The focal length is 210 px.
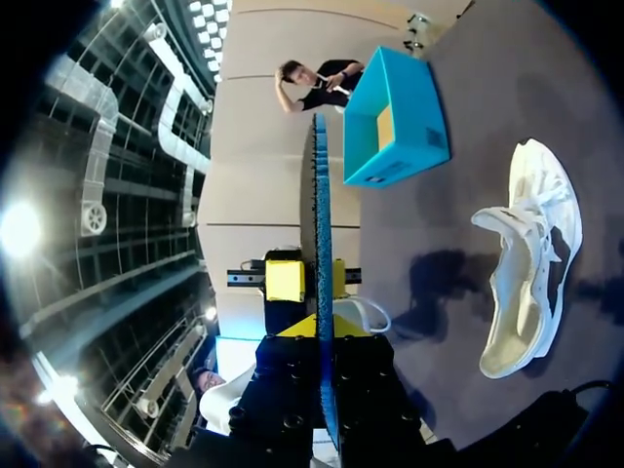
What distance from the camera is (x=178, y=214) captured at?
16.634 feet

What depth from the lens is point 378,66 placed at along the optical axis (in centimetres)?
39.1

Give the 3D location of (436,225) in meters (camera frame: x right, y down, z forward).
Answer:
(0.250, -0.032, 0.416)

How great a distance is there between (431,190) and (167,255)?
6.615m

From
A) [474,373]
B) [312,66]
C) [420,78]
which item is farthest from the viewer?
[312,66]

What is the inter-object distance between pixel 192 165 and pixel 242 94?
497.6cm

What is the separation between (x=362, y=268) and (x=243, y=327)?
1.640 metres

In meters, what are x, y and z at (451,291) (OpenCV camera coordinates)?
(0.258, 0.105, 0.354)

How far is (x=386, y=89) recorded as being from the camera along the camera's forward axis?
1.601ft

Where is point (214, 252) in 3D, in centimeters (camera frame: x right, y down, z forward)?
(-98.2, 10.8, 161.6)

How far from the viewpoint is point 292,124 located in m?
1.612

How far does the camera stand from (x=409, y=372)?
45.3 cm

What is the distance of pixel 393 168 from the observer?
46.8 centimetres

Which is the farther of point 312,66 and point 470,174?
point 312,66

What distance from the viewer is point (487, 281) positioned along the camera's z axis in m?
0.263

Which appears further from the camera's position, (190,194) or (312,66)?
(190,194)

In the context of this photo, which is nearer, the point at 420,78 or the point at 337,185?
the point at 420,78

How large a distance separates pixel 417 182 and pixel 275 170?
4.690 ft

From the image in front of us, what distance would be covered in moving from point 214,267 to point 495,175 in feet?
6.484

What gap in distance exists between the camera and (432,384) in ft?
1.151

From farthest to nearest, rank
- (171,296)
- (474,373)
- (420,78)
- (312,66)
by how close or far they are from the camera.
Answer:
1. (171,296)
2. (312,66)
3. (420,78)
4. (474,373)

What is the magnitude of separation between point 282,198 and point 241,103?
100.2 cm

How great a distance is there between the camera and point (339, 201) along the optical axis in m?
1.711
